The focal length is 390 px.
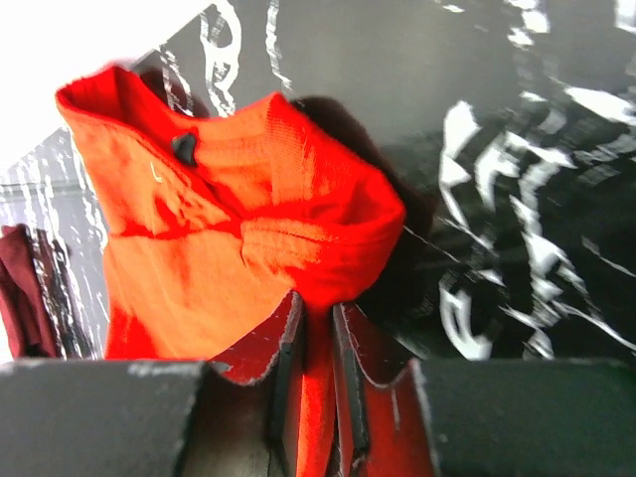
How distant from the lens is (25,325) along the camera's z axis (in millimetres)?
548

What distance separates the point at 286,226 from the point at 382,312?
0.152 feet

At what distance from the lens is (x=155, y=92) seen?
21.7 centimetres

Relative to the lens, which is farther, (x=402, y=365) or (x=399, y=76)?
(x=399, y=76)

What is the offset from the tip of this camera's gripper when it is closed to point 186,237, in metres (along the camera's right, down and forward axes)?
(-0.068, -0.022, 0.051)

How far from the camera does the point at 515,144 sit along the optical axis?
3.93 inches

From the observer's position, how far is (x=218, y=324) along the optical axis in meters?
0.202

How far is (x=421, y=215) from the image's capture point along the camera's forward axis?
4.81 inches

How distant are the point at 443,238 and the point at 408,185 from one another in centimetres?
2.0

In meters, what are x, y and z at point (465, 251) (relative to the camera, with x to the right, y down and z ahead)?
(0.042, 0.003, 0.115)

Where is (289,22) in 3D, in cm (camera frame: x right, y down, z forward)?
(-1.2, -8.1, 14.2)

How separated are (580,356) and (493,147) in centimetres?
5.9

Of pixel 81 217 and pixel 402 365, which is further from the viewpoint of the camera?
pixel 81 217

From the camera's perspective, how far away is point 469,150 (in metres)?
0.108

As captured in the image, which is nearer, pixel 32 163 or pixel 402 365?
pixel 402 365

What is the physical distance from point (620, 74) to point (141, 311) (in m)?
0.276

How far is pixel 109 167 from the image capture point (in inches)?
8.96

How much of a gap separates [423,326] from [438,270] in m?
0.021

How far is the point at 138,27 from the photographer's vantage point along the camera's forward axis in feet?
0.640

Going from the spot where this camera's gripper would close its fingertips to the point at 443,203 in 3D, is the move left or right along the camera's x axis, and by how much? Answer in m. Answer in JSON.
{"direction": "right", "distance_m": 0.038}

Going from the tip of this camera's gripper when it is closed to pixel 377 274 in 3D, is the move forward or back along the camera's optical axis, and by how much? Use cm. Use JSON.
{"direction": "back", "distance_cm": 1.9}

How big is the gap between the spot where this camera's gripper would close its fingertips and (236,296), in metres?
0.051

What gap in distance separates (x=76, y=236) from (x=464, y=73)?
39.1 cm

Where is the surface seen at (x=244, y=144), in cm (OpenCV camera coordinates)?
(-3.3, -4.2, 16.5)

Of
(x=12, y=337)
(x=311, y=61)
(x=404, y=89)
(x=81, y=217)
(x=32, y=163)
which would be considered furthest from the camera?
(x=12, y=337)

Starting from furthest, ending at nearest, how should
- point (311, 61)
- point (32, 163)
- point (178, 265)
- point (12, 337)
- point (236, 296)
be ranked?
point (12, 337) > point (32, 163) > point (178, 265) > point (236, 296) > point (311, 61)

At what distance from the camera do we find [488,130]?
0.103 meters
